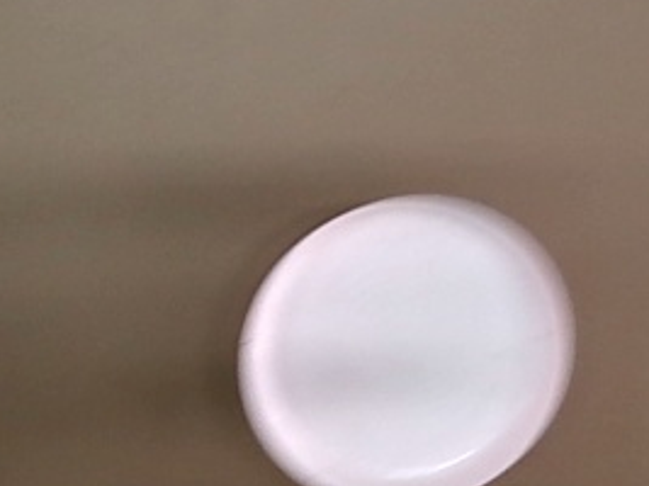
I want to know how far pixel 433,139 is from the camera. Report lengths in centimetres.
52.9 centimetres
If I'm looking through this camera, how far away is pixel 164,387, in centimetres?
54.4 centimetres
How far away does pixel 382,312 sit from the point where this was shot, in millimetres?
541 millimetres
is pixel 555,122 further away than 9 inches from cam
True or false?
True
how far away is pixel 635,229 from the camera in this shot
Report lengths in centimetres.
54.7 centimetres
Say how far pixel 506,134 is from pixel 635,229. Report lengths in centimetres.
9.8 centimetres
